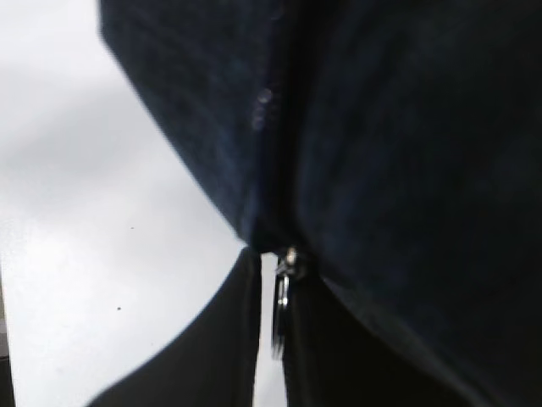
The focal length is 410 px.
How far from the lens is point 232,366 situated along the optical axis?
0.07 m

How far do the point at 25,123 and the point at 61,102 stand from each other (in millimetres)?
22

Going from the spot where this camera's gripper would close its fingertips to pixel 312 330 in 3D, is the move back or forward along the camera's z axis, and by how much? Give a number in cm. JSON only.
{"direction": "back", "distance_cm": 4.4}

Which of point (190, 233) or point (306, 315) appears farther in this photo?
point (190, 233)

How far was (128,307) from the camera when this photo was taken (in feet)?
0.59

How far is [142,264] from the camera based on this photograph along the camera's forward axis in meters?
0.19

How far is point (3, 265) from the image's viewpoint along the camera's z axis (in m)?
0.20

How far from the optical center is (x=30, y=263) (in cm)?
19.7

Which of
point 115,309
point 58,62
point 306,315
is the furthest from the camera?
point 58,62

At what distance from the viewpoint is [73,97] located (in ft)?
0.79

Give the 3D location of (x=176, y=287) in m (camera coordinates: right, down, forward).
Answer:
(-0.042, 0.043, 0.181)

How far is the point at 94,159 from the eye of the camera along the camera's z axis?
22.0 cm

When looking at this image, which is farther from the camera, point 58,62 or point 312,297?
point 58,62

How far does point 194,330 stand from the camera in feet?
0.25

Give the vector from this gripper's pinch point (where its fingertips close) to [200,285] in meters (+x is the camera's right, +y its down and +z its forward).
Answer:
(-0.030, 0.016, 0.058)

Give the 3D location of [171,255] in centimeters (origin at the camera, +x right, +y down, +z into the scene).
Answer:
(-4.6, 3.0, 18.8)

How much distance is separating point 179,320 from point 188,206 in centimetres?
5.3

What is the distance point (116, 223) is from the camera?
0.658 feet

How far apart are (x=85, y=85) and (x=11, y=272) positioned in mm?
111

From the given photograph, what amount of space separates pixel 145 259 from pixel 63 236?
4.5 centimetres

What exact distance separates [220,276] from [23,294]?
9.1 cm

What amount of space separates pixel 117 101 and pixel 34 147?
50 mm

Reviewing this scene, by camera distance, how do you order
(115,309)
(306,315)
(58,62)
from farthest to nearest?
(58,62) > (115,309) > (306,315)

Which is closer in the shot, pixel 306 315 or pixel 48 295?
pixel 306 315

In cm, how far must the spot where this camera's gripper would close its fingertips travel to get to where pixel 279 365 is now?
5.7

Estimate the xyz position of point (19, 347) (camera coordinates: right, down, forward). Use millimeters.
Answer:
(-108, 68, 178)

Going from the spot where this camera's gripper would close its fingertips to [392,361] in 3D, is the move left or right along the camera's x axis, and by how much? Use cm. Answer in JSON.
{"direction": "right", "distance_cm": 2.0}
